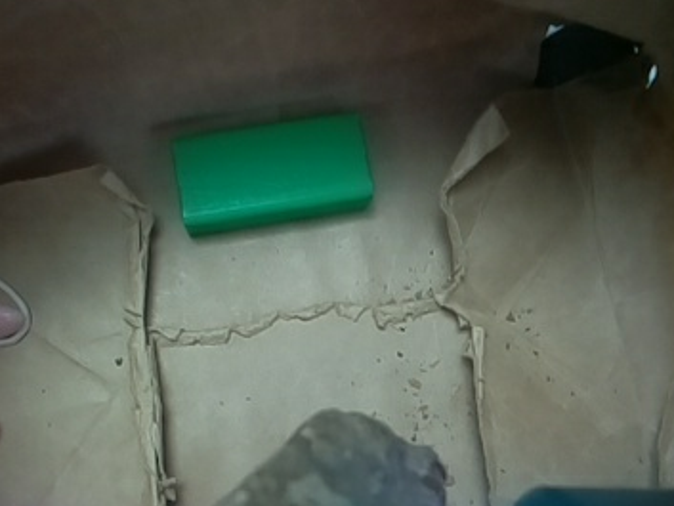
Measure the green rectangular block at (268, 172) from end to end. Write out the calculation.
Actual size ~ 6.1 cm
Endpoints: (180, 187), (364, 158)
Size in pixels = sqrt((364 - 180)**2 + (187 - 158)**2) = 186 px
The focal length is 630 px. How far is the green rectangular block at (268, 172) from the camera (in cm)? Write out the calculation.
Depth = focal length * actual size / size in pixels = 630 * 6.1 / 186 = 20.7 cm
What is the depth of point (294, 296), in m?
0.218
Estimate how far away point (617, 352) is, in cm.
20.7
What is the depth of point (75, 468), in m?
0.209
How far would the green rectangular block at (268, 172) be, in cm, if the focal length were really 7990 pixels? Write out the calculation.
Depth = focal length * actual size / size in pixels = 7990 * 6.1 / 186 = 262.0 cm
